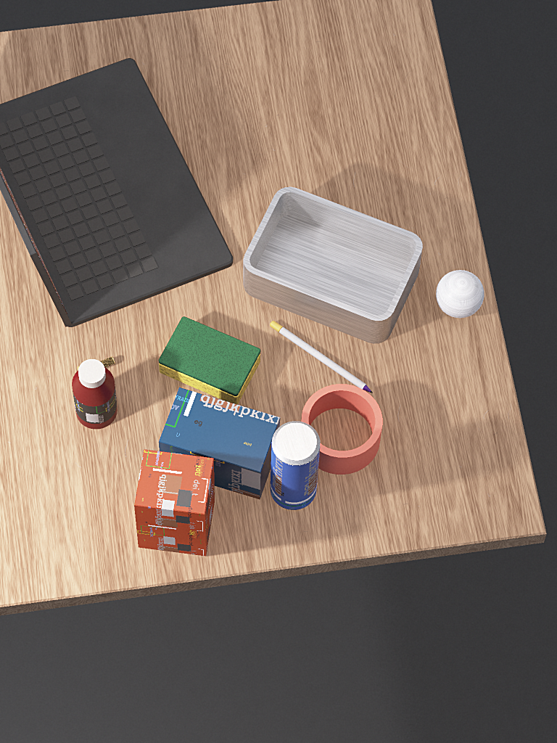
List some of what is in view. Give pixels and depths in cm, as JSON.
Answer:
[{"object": "box", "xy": [223, 439], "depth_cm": 259.7}, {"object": "can", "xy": [294, 465], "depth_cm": 252.8}]

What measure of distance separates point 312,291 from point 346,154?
0.234 m

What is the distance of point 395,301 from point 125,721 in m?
1.030

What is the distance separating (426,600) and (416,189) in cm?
91.3

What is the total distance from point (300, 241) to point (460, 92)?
1.232 metres

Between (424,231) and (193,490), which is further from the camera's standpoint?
(424,231)

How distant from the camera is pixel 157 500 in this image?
251.4 centimetres

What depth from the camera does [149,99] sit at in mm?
2872

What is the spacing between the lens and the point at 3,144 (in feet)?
9.311

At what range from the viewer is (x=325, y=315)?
2.727 metres

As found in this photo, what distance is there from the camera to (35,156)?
2831 millimetres

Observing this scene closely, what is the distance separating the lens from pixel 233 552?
2621mm

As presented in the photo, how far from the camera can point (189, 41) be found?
9.595ft

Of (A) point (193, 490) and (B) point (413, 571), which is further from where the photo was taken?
(B) point (413, 571)

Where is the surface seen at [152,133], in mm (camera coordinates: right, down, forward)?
(-154, -291, 2849)

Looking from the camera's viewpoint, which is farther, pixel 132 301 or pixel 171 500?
pixel 132 301

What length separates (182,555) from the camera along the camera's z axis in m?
2.618

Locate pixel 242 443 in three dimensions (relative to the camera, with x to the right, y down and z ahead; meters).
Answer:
(-0.040, 0.081, 2.595)
